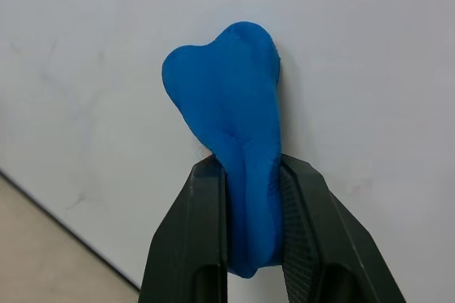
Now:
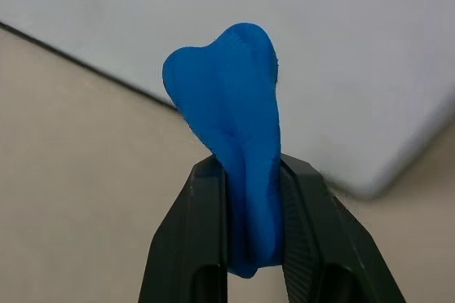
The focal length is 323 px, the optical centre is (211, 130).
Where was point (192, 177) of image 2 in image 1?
on the gripper
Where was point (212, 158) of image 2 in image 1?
on the gripper
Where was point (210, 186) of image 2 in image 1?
on the gripper
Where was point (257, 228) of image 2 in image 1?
on the gripper
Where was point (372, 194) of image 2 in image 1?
out of view
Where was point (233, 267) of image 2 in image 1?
on the gripper
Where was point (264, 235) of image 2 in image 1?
on the gripper
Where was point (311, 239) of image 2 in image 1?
on the gripper
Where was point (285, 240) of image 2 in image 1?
on the gripper
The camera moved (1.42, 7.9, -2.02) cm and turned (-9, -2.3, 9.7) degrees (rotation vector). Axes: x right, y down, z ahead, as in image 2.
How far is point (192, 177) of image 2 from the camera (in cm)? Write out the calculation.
Same point in image 1: it moves with the camera, so can't triangulate
Depth by eye ≈ 7.6 cm
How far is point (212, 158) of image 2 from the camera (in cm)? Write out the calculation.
Same point in image 1: it moves with the camera, so can't triangulate
Depth by eye ≈ 8.9 cm
